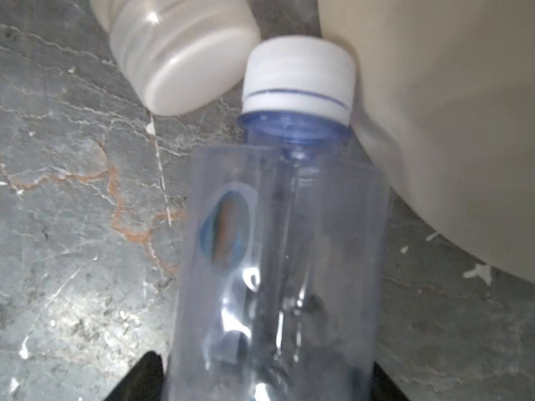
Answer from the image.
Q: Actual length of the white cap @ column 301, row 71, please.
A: The object referred to as the white cap @ column 301, row 71 is roughly 3.0 centimetres long.
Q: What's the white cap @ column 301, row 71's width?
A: A grasp on the white cap @ column 301, row 71 requires a jaw opening of about 1.8 centimetres.
